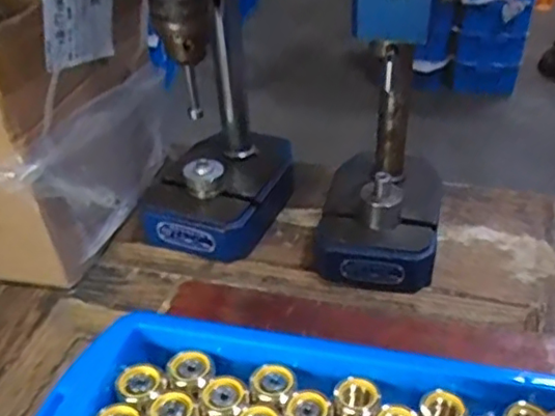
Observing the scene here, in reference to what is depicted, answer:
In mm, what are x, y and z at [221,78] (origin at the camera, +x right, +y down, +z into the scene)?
(-54, -132, 717)

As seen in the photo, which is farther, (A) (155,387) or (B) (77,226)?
(B) (77,226)

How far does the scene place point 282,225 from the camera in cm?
73.7

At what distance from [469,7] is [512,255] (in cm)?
149.6

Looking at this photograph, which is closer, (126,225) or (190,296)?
(190,296)

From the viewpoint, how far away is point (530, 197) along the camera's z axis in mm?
747

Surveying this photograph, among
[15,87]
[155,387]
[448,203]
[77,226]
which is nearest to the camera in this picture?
[155,387]

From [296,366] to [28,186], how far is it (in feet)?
0.986

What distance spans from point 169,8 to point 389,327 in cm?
33.2

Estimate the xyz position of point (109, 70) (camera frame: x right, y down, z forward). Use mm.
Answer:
(-165, -133, 707)

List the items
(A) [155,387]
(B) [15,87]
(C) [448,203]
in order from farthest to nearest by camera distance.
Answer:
(C) [448,203]
(B) [15,87]
(A) [155,387]

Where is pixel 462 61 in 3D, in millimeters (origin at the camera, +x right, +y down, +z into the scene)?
(590, -450, 2021)

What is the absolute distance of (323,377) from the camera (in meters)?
0.409

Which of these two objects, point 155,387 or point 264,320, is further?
point 264,320

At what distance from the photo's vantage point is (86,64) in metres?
0.661

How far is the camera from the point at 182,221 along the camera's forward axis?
0.667 m

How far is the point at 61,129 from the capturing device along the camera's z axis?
2.006ft

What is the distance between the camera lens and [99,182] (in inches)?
25.86

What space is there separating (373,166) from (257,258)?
166 mm

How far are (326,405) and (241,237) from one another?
0.971ft

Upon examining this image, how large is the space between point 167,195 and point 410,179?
0.862ft

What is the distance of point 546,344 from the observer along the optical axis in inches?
20.75

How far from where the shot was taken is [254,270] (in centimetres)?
67.0
